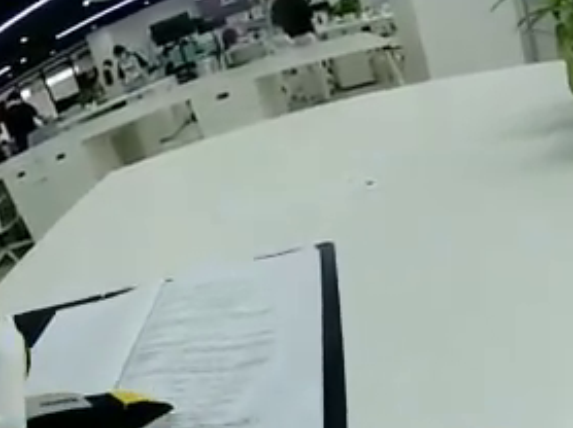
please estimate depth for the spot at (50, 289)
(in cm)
The spot at (50, 289) sits about 61 cm away.

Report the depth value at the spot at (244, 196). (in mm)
Depth: 697 mm.

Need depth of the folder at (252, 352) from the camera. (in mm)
346 mm or so.

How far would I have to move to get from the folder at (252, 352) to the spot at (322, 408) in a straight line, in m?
Looks like 0.09 m.

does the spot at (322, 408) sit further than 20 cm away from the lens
Yes

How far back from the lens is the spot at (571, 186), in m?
0.44 m from the camera.

